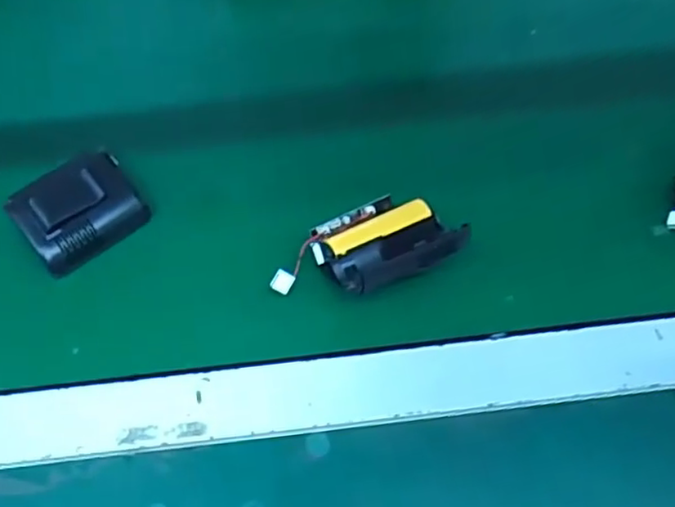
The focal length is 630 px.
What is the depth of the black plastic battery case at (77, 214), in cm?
42.8
